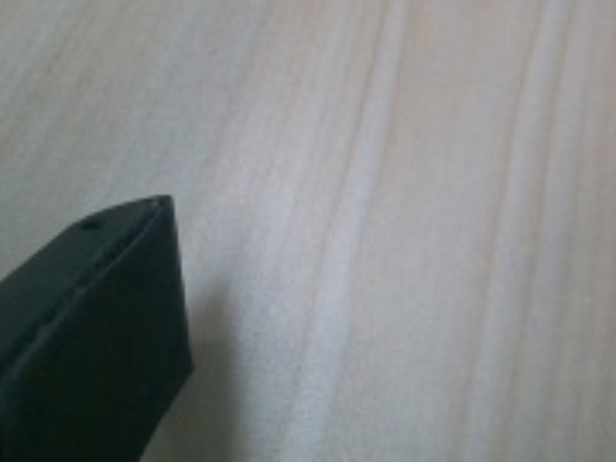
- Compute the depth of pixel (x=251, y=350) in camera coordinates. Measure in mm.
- 106 millimeters
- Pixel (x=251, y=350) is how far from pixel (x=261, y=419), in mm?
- 9 millimeters
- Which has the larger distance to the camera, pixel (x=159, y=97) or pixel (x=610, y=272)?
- Pixel (x=159, y=97)
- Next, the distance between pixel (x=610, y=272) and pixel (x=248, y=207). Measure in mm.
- 55 millimeters
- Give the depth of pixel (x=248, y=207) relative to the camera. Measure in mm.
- 115 millimeters
